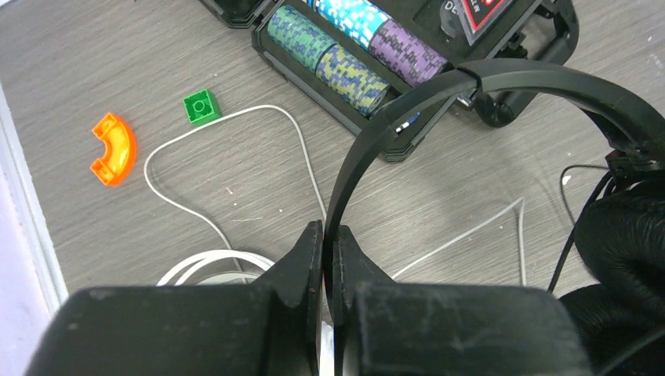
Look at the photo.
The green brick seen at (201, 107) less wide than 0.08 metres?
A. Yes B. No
A.
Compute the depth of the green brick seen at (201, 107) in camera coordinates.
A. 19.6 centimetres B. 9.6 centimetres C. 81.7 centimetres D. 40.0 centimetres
D.
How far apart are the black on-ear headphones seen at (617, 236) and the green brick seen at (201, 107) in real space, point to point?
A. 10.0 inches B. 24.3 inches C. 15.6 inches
C.
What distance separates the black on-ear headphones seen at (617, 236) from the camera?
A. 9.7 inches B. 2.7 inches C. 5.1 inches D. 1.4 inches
C.
